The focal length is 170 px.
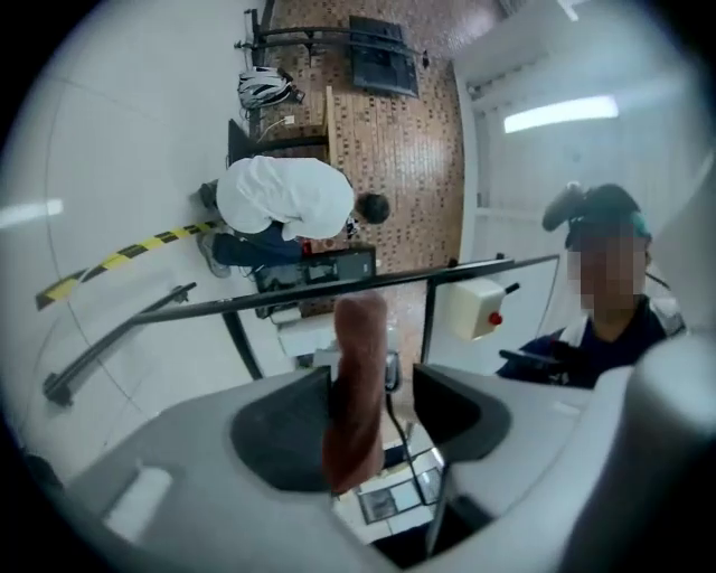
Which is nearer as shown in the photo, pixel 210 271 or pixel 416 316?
pixel 210 271

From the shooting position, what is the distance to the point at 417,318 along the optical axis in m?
2.321

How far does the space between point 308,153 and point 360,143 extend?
50.5 centimetres

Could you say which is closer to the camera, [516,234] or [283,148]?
[283,148]

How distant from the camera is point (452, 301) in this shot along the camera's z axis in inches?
13.97

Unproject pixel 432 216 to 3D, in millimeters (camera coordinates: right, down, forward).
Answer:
(736, -796, 1769)

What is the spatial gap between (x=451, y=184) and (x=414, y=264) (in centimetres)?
104.9

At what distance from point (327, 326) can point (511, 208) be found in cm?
244.7

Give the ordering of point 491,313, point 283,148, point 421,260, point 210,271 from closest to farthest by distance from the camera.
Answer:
1. point 491,313
2. point 210,271
3. point 283,148
4. point 421,260

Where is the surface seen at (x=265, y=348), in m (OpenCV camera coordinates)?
(-0.732, 0.447, 1.077)

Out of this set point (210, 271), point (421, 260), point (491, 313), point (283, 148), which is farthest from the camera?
point (421, 260)

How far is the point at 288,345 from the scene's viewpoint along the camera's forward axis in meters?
1.407

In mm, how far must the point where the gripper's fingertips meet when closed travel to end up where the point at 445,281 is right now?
288

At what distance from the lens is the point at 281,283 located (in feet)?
4.012

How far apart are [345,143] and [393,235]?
40.08 inches

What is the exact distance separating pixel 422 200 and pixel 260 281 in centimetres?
173.8

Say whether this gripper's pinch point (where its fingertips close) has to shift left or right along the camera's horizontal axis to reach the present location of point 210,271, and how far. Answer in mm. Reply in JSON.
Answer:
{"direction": "left", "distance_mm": 726}

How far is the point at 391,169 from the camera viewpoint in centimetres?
146.3

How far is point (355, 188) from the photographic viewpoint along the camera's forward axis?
1.463m

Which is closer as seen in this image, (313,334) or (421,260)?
(313,334)

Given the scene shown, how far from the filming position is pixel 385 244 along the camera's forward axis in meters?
1.767

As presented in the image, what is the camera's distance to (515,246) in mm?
1615

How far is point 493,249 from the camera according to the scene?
1.930 m

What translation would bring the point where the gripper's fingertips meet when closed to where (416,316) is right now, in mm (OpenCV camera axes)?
(683, 358, 2189)

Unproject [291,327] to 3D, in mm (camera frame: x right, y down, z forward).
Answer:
(-724, 388, 1517)

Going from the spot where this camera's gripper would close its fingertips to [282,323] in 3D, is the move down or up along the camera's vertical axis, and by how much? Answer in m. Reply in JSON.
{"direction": "down", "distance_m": 0.318}

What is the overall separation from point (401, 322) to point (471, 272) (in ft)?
6.597
